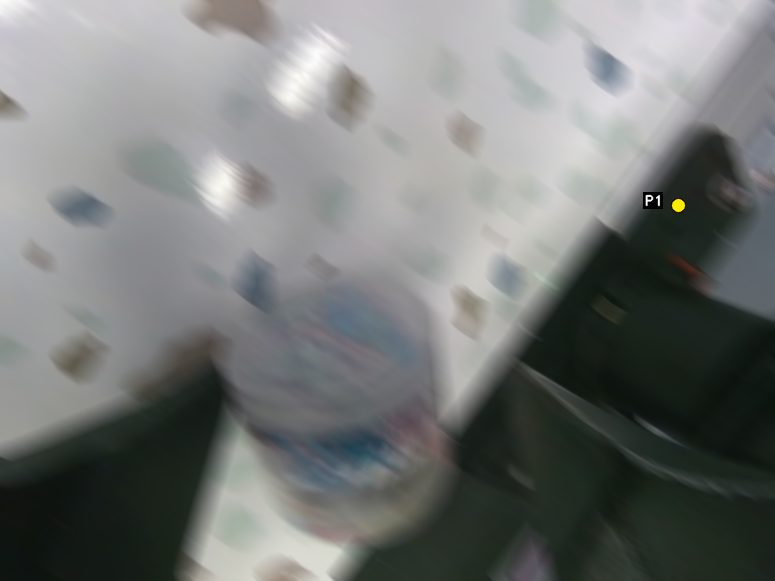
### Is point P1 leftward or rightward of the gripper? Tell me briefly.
With the gripper as reference, point P1 sits to the right.

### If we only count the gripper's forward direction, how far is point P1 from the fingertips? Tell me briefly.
The gripper's remaining advance to be level with point P1 is 97 mm.

